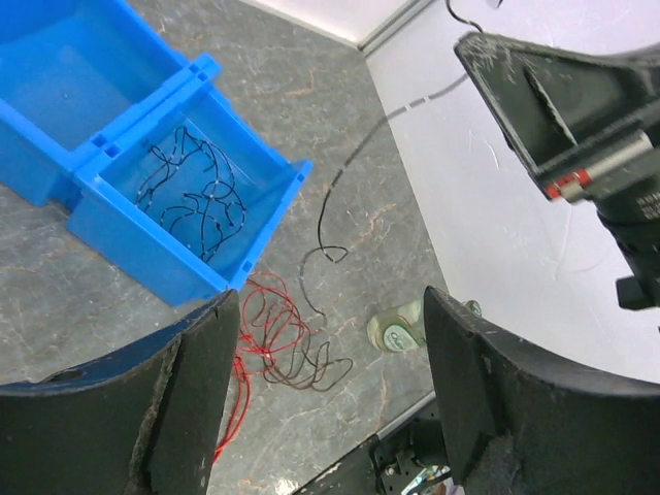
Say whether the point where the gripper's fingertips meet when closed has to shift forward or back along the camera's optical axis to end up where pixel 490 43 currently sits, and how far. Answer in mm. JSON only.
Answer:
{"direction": "forward", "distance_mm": 54}

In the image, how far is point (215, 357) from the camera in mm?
117

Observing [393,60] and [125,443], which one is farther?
[393,60]

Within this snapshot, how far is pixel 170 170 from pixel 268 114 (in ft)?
0.689

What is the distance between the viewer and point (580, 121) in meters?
0.208

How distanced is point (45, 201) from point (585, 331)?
80.5 cm

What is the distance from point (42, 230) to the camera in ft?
1.171

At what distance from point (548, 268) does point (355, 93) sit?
0.502 meters

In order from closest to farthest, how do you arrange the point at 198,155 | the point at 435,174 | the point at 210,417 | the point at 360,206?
the point at 210,417
the point at 198,155
the point at 360,206
the point at 435,174

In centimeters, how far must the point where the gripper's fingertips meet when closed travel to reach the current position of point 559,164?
14.5

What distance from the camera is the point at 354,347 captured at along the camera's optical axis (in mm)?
581

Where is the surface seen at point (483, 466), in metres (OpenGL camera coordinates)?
(0.033, -0.049, -0.090)

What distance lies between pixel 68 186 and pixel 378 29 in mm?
764

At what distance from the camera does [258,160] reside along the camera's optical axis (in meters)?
0.518

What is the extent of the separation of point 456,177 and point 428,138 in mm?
107

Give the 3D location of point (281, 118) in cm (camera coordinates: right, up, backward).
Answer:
(-8.7, 20.4, -63.1)

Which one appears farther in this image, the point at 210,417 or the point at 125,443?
the point at 210,417

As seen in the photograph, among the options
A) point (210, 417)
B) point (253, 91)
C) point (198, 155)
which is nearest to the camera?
point (210, 417)

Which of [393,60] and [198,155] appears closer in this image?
[198,155]

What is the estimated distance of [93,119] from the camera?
41.8 cm

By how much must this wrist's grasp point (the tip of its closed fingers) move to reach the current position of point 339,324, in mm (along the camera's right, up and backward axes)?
(7, -88, -426)

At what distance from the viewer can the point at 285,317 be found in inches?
20.17

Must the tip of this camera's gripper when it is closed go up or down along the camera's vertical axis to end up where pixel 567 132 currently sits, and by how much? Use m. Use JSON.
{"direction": "up", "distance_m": 0.079}

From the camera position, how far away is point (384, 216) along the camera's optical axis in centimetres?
74.4

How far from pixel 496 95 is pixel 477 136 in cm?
62.9

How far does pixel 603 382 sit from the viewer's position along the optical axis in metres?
0.066

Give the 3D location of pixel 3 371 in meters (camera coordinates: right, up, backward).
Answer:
(-0.256, -0.095, -0.308)
